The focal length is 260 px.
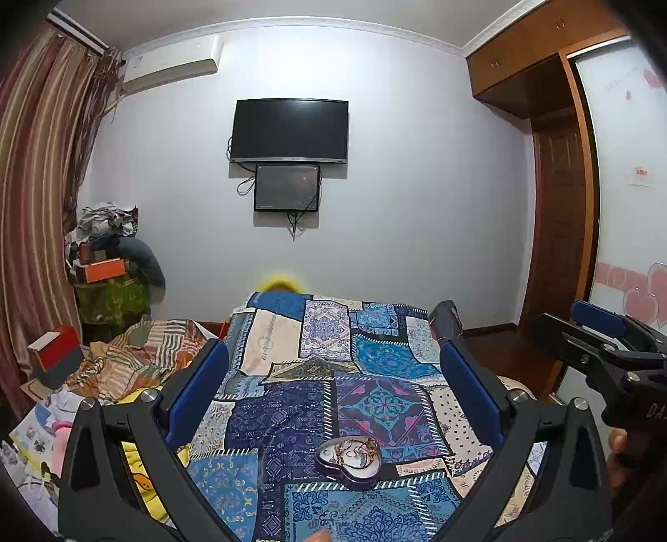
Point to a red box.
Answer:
[54,355]

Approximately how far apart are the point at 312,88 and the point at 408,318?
5.108 ft

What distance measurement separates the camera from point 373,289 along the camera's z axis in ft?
5.799

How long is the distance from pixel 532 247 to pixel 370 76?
6.376ft

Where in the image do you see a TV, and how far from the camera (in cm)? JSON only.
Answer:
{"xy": [289, 131], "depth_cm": 140.7}

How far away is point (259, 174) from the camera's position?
1.442 metres

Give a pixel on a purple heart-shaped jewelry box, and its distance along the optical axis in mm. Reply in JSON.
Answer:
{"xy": [349, 461], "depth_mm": 300}

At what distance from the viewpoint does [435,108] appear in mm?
1541

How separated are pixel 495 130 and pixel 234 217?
217.9cm

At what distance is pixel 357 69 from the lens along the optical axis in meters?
1.418

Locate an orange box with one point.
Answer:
[104,269]

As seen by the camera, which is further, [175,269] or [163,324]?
[175,269]

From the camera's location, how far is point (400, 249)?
1729 mm

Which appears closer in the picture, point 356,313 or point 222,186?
point 356,313

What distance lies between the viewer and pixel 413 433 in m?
0.389

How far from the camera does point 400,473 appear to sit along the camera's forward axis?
0.295 metres

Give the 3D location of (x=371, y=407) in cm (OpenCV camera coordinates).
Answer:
(7.1, 26.9, 44.2)

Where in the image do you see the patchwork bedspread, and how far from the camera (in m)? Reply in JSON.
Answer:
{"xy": [291, 417], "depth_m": 0.407}

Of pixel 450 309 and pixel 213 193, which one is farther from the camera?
pixel 450 309

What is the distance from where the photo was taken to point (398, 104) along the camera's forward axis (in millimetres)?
1511

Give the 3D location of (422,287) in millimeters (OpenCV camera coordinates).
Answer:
(643, 142, 1813)

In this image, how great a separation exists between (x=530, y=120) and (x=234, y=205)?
263.0 cm
